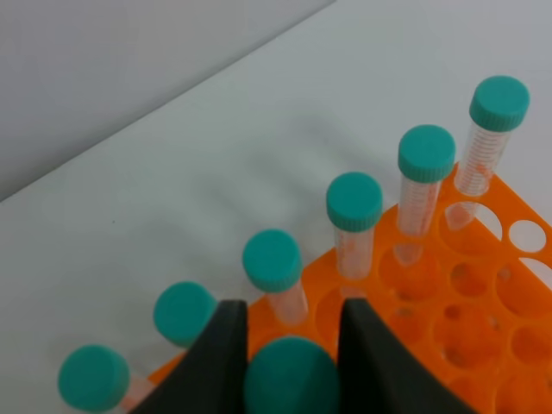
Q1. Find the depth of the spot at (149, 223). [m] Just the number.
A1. 0.350

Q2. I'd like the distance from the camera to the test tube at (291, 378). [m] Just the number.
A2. 0.108

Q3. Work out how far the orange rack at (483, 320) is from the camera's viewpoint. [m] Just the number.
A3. 0.250

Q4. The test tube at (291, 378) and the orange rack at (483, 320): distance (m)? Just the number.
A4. 0.171

